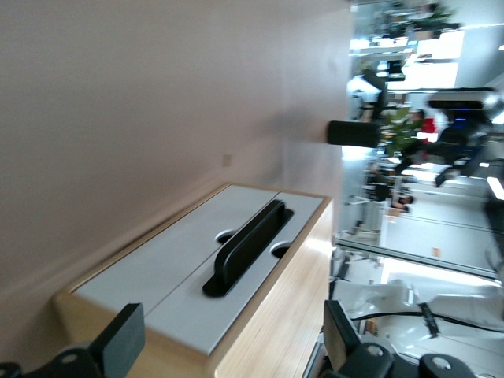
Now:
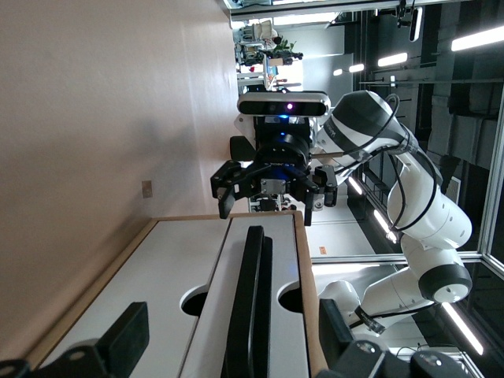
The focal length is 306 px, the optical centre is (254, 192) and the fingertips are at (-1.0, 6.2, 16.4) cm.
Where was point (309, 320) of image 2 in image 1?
[279, 264]
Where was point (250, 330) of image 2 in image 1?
[231, 252]
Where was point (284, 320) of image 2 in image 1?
[266, 260]
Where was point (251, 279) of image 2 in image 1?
[251, 228]
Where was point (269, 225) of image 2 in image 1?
[299, 202]
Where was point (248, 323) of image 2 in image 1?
[232, 249]
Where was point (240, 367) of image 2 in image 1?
[219, 268]
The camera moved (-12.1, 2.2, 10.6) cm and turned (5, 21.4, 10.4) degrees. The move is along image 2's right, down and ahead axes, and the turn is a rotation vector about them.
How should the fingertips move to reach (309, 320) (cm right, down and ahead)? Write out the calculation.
Same point in image 1: (279, 264)
Lens distortion: small
With the camera's turn undone = (279, 264) rotated by (-5, -21.4, -10.4) degrees = (178, 301)
Shift in x = 178 - 309 = -131 px
Pixels from centre = 178 - 254 = -76 px
Depth = (focal length * move right - pixels from centre * move ahead) / shift = (306 * (-12.1) - (-76) * 10.6) / (-131) = (-3702.6 - (-805.6)) / (-131) = -2897 / (-131) = 22.1 cm
Right of the camera = (x - centre x) * depth / focal length = (309 - 254) * 22.1 / 306 = 4.0 cm
Down from the camera = (y - centre y) * depth / focal length = (320 - 192) * 22.1 / 306 = 9.2 cm
Offset = (right, down, depth) - fingertips = (4.0, 9.2, 22.1) - (-1.0, 6.2, 16.4) = (5.0, 3.0, 5.7) cm
Is that point where the fingertips would close? no
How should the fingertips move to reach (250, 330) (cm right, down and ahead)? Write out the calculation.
Same point in image 1: (231, 252)
Lens distortion: small
With the camera's turn undone = (231, 252) rotated by (-5, -21.4, -10.4) degrees = (121, 303)
Shift in x = 121 - 250 = -129 px
Pixels from centre = 121 - 254 = -133 px
Depth = (focal length * move right - pixels from centre * move ahead) / shift = (306 * (-12.1) - (-133) * 10.6) / (-129) = (-3702.6 - (-1409.8)) / (-129) = -2292.8 / (-129) = 17.8 cm
Right of the camera = (x - centre x) * depth / focal length = (250 - 254) * 17.8 / 306 = -0.2 cm
Down from the camera = (y - centre y) * depth / focal length = (330 - 192) * 17.8 / 306 = 8.0 cm
Offset = (right, down, depth) - fingertips = (-0.2, 8.0, 17.8) - (-1.0, 6.2, 16.4) = (0.8, 1.8, 1.4) cm
Is that point where the fingertips would close? no
